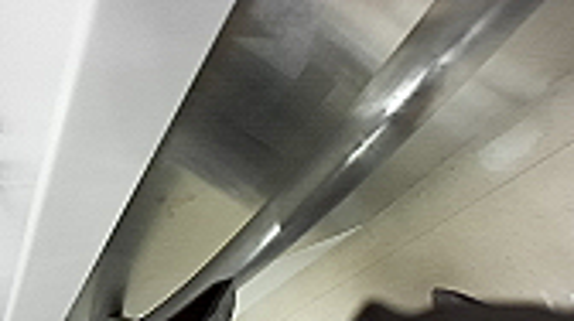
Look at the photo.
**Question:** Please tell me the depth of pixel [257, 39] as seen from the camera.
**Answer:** 13.6 centimetres

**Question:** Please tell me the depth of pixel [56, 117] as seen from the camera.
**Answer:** 11.7 centimetres

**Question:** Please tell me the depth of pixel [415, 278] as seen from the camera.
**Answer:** 86.0 centimetres

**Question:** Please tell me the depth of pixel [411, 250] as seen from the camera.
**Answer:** 86.5 centimetres

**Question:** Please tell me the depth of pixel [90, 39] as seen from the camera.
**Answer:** 9.6 centimetres

